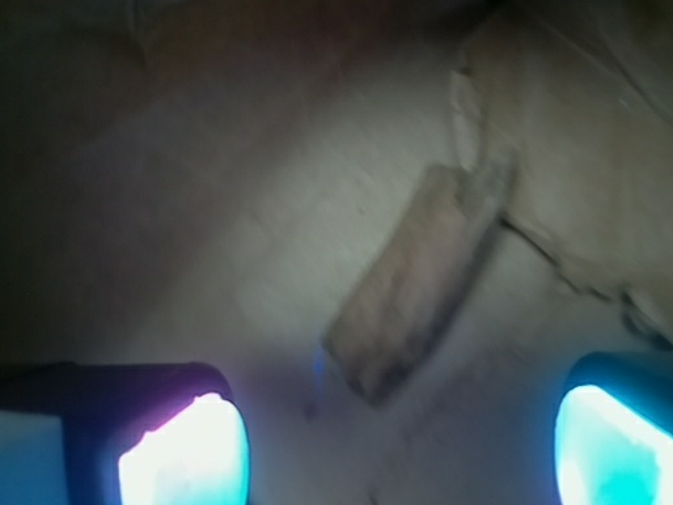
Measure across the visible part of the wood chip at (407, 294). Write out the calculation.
Real size ≈ 6.3 cm
Endpoints: (350, 386), (493, 161)
Size in the image = √((493 - 350)² + (386 - 161)²) = 267 px
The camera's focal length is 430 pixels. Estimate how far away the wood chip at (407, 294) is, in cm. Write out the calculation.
Depth = focal length × real size / size in the image = 430 × 6.3 / 267 = 10.1 cm
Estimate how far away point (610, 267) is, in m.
0.11
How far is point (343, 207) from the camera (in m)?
0.12
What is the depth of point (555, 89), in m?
0.12
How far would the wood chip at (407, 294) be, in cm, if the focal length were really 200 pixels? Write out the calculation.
Depth = focal length × real size / size in the image = 200 × 6.3 / 267 = 4.7 cm
